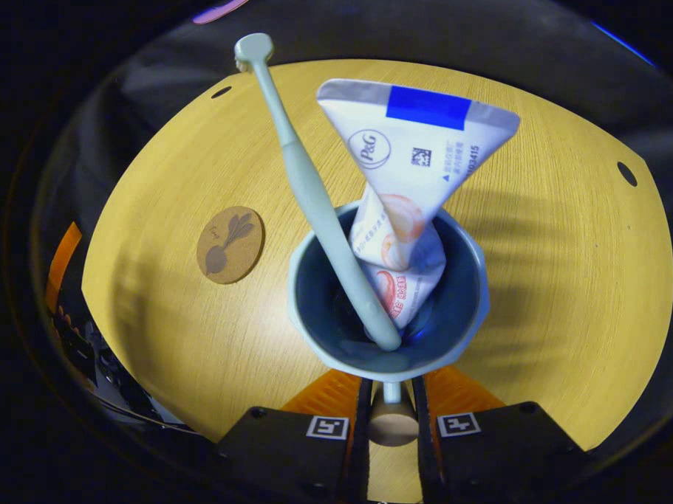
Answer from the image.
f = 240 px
So how far away from us is pixel column 279, row 381 in this picture in m? Roughly is fine. Reply in plain English.
From the lens, pixel column 279, row 381 is about 0.17 metres away.

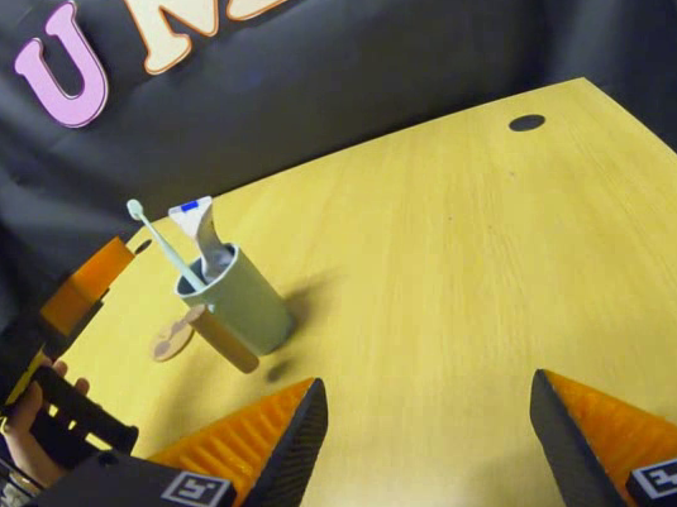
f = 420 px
So how far away from us is pixel column 263, row 95 in this picture in m? Roughly is fine. Reply in plain English.
From the lens, pixel column 263, row 95 is about 0.74 metres away.

